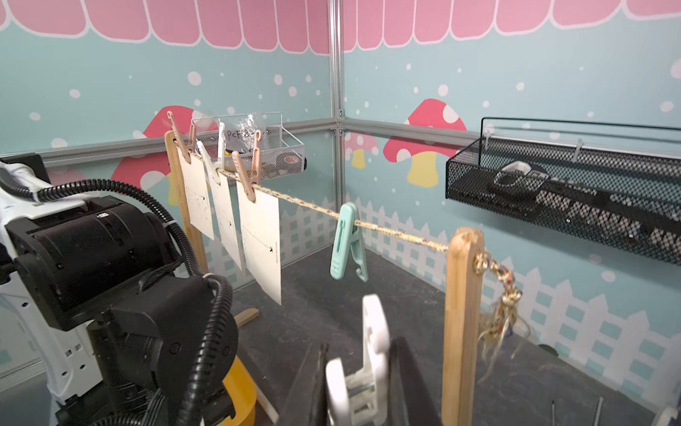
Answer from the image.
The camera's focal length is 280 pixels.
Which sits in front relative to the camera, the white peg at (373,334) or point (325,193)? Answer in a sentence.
Of the white peg at (373,334) and point (325,193), the shallower in depth is the white peg at (373,334).

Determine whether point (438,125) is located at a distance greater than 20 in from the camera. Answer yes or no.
yes

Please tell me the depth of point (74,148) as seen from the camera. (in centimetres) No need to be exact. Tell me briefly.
The distance from the camera to point (74,148) is 58 cm.

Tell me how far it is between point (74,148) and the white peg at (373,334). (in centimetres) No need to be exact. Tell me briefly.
Point (74,148) and the white peg at (373,334) are 76 cm apart.

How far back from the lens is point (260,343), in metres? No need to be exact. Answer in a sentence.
The estimated depth of point (260,343) from the camera is 0.67 m.

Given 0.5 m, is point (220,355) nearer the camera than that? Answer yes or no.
yes

